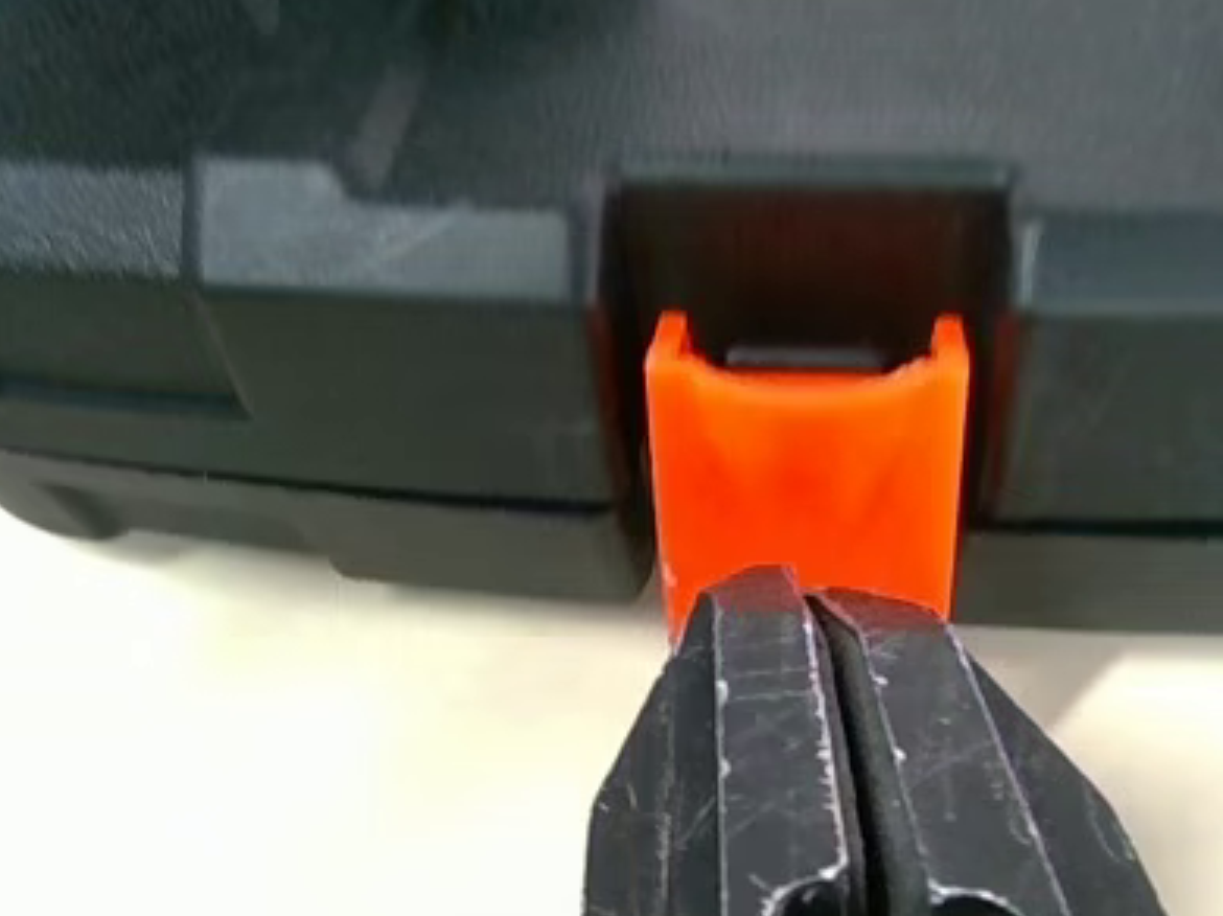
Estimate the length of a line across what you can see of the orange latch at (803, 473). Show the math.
True span ≈ 2.7 cm
Edge pixels: (650, 473), (964, 473)
Apparent span = 964 − 650 = 314 px
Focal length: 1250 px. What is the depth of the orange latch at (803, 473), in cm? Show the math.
Depth = focal length × true span ÷ apparent span = 1250 × 2.7 ÷ 314 = 10.7 cm
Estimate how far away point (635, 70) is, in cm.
11.9
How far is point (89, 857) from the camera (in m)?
0.144
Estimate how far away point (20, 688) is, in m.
0.157
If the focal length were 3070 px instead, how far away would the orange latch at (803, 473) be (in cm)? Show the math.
Depth = focal length × true span ÷ apparent span = 3070 × 2.7 ÷ 314 = 26.4 cm
